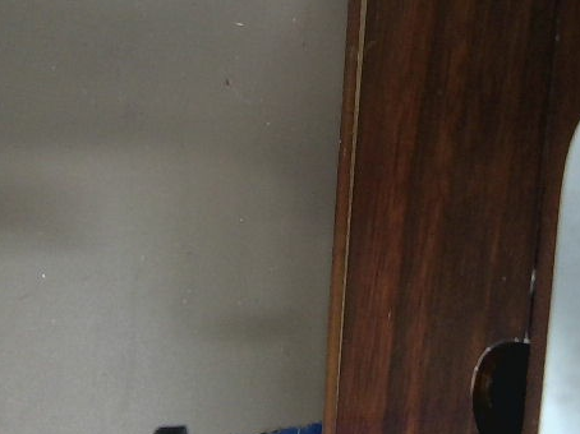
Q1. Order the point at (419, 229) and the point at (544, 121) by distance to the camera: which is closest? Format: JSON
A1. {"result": "point at (544, 121)"}

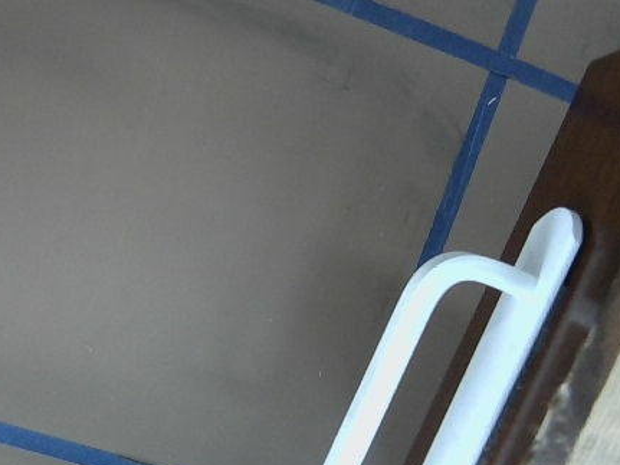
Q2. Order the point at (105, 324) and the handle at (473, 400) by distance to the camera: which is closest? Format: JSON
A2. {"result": "handle at (473, 400)"}

